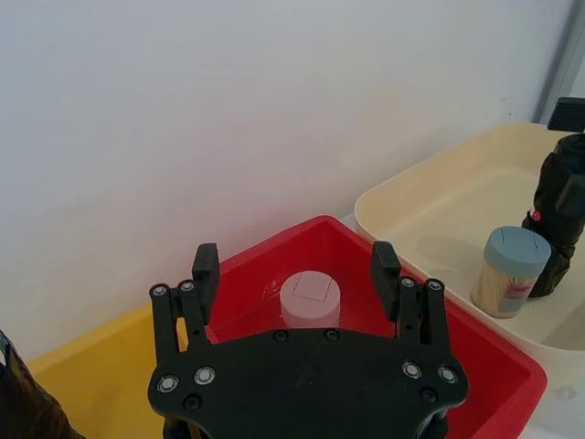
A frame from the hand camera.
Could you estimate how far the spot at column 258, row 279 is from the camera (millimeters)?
approximately 366 millimeters

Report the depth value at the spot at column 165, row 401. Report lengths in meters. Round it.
approximately 0.10 meters

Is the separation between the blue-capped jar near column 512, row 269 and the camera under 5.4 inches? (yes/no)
no

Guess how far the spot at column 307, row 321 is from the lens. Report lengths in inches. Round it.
approximately 11 inches

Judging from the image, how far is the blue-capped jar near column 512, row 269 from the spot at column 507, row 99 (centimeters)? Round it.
approximately 45 centimeters

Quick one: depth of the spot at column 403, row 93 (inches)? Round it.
approximately 18 inches

